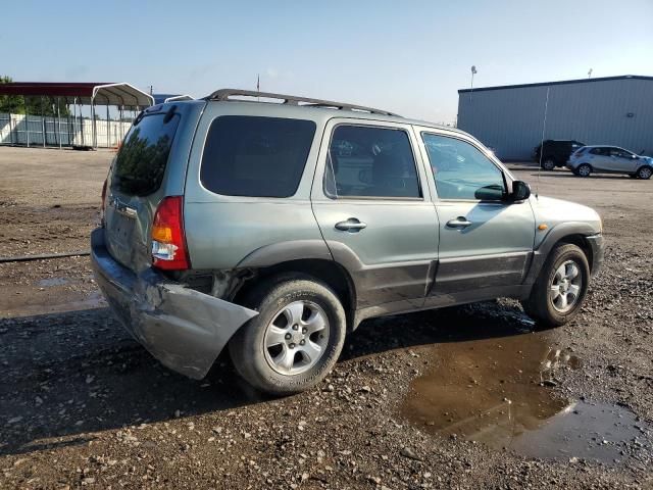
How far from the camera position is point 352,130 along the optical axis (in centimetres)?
394

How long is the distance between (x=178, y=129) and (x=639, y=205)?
606 inches

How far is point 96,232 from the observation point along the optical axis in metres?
4.34

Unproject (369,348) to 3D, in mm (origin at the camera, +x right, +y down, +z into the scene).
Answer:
(362, 864, 4570)

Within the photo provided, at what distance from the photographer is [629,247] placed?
9156 millimetres

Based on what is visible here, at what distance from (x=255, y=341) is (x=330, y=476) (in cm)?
95

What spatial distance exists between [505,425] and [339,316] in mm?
1268

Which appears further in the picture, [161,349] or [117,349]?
[117,349]

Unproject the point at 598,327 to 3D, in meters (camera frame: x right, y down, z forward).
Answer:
(2.63, 0.79, 5.30)

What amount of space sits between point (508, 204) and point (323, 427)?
100 inches

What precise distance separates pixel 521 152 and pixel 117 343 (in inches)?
1730

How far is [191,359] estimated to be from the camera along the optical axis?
3.29 meters

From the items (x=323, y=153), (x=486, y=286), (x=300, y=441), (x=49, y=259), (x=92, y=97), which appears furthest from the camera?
(x=92, y=97)

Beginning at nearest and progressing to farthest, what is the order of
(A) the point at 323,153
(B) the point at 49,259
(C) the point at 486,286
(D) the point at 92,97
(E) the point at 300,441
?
1. (E) the point at 300,441
2. (A) the point at 323,153
3. (C) the point at 486,286
4. (B) the point at 49,259
5. (D) the point at 92,97

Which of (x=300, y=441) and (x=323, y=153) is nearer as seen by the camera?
(x=300, y=441)

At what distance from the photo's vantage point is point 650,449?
324cm

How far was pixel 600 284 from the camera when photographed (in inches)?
266

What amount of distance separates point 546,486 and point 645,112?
4278 centimetres

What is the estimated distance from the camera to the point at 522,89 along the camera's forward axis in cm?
4338

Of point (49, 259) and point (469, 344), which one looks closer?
point (469, 344)

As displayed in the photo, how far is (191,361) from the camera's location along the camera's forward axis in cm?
330

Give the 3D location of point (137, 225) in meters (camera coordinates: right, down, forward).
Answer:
(-1.20, -0.13, 3.46)

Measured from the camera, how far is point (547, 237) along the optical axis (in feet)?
16.1
